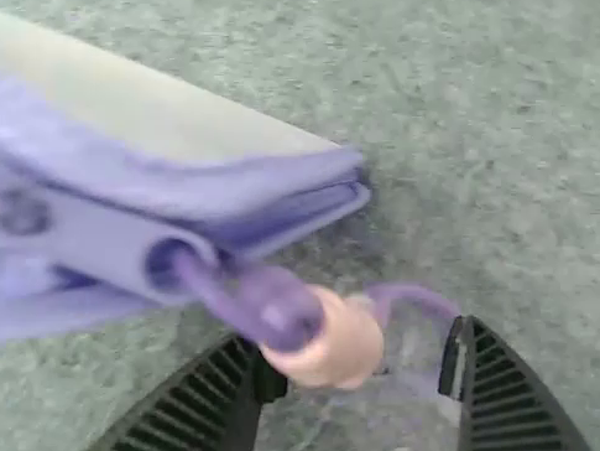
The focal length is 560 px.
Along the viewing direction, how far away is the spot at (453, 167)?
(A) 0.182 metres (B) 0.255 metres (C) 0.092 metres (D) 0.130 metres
(B) 0.255 metres
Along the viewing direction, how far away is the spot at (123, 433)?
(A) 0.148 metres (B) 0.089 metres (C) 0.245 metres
(B) 0.089 metres
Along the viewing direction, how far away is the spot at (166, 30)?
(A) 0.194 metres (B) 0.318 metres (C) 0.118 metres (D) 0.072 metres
(B) 0.318 metres
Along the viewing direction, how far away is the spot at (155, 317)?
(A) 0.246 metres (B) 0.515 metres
(A) 0.246 metres
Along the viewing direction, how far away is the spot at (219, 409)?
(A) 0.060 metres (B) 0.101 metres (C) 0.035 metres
(B) 0.101 metres
